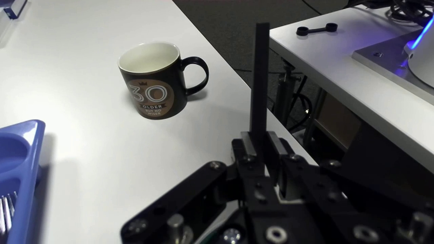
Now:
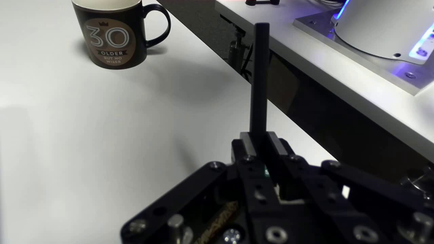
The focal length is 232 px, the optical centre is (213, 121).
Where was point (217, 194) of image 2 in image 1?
on the gripper
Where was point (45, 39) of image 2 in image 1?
[103, 88]
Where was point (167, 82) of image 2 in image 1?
[203, 134]
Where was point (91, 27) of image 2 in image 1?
[133, 86]
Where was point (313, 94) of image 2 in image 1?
[377, 140]
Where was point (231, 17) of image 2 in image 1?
[278, 51]
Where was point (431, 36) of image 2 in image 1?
out of view
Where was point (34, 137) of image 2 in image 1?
[79, 193]
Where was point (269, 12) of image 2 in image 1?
[322, 42]
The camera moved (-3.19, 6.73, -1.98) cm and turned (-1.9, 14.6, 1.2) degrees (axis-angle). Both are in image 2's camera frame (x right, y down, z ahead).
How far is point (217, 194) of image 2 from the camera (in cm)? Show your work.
In image 1: it moves with the camera, so can't triangulate
Depth by eye ≈ 11.3 cm
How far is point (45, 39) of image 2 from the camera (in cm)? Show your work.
In image 1: (103, 88)
Lens distortion: small
Without the rotation = (103, 88) rotated by (1.9, -14.6, -1.2) degrees = (17, 77)
Disparity in y = 77 - 39 = 38 px
Pixels from centre = 77 - 121 = -44 px
Depth = (focal length * move down - pixels from centre * move ahead) / disparity = (232 * 6.73 - (-44) * (-1.98)) / 38 = (1561.36 - 87.12) / 38 = 1474.24 / 38 = 38.8 cm
